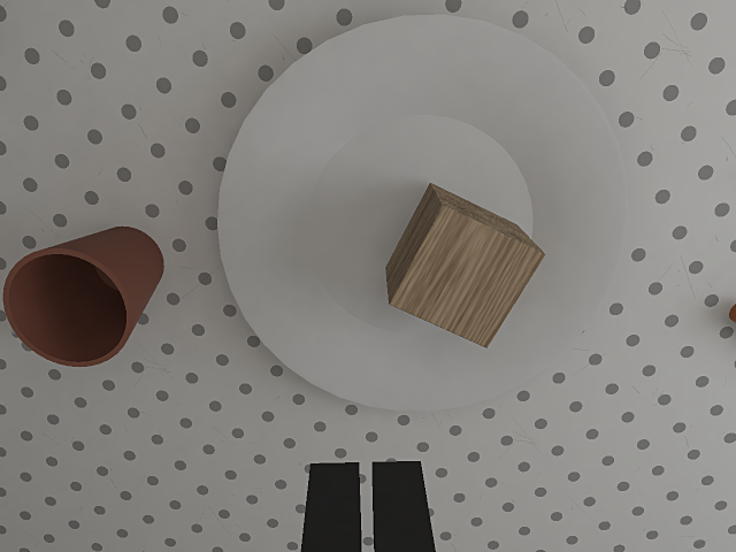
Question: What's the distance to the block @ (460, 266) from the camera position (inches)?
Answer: 11.4

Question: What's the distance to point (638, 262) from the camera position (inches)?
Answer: 14.0

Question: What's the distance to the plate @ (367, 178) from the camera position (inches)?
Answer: 13.1

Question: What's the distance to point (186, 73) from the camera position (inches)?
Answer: 12.4

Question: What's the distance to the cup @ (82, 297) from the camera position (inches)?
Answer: 13.1

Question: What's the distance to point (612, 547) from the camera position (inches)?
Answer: 17.1

